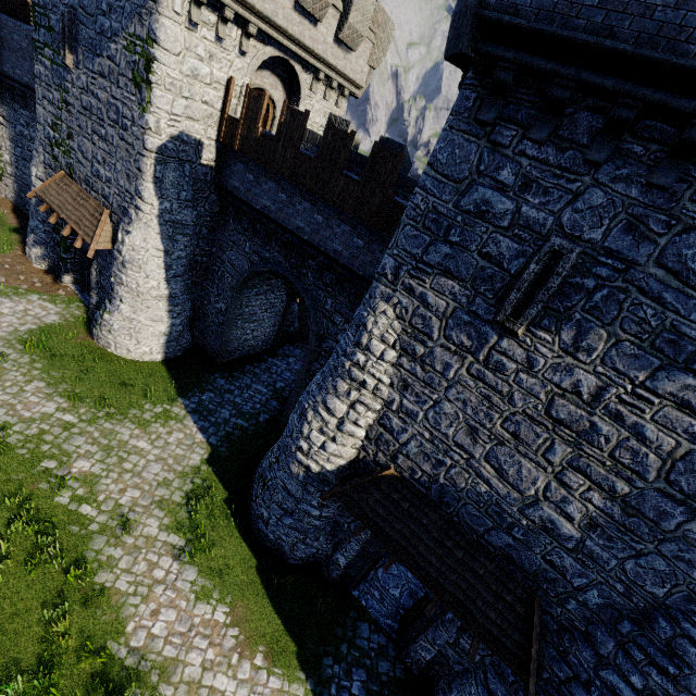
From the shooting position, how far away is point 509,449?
762cm

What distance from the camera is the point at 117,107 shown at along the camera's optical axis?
1283 cm

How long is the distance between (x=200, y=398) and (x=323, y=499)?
352 inches

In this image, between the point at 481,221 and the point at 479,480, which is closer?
the point at 481,221

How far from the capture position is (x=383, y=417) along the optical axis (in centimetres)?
928

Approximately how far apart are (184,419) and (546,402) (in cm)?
1343

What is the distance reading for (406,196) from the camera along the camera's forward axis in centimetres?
1391

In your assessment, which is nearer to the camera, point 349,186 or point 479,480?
point 479,480

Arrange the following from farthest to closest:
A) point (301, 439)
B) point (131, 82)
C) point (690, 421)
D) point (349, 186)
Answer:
1. point (131, 82)
2. point (349, 186)
3. point (301, 439)
4. point (690, 421)

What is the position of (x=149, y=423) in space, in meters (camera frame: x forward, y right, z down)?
(13.84, -7.89, 3.00)

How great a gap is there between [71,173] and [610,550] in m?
23.4

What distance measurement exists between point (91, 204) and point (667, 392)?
65.9 feet

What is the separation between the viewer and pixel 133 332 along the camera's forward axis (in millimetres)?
15695

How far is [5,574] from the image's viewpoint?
8742mm

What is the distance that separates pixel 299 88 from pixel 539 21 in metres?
13.0

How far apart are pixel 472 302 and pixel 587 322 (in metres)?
2.07

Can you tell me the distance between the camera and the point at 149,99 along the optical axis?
11.8 metres

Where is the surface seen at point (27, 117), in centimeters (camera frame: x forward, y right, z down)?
(1984, -1826, -1312)

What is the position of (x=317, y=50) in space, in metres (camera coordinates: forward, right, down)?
(14.45, -1.29, -12.35)

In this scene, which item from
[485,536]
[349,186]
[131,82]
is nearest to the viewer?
[485,536]

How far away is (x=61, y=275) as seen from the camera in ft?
61.1

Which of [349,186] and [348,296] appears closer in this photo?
[349,186]

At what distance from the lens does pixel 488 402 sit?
764 centimetres
